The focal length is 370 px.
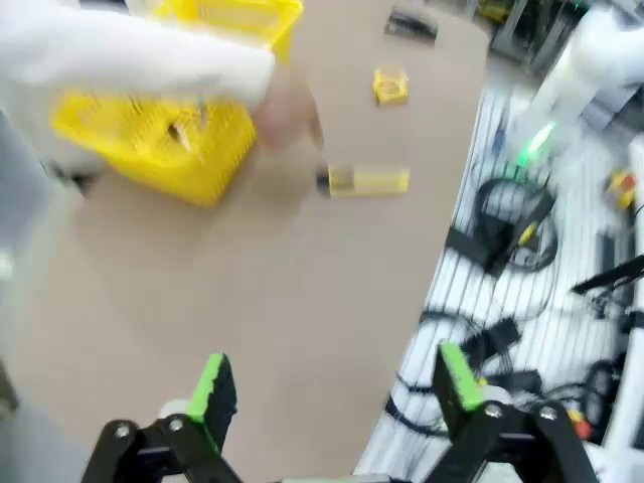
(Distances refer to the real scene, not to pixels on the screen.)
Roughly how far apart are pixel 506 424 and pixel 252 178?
53.0 centimetres

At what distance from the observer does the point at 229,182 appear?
564 millimetres

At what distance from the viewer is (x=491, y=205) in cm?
71.8

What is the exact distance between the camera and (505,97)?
33.03 inches

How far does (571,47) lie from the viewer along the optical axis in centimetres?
51.7

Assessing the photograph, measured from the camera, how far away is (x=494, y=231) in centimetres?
68.1

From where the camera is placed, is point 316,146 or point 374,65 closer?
point 316,146

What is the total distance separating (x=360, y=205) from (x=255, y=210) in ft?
0.530

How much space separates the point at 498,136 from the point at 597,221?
0.331 metres

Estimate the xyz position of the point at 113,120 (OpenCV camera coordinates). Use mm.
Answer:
(-332, -200, 495)

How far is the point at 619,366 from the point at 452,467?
32.38 inches

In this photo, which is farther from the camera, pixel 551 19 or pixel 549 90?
pixel 551 19

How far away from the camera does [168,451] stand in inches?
3.39

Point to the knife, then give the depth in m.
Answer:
(367,181), 0.561 m

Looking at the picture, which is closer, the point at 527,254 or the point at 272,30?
the point at 272,30

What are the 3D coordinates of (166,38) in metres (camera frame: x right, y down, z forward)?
(-0.153, -0.205, 0.298)

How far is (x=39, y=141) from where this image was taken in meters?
0.504

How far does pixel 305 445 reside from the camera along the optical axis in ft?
1.439
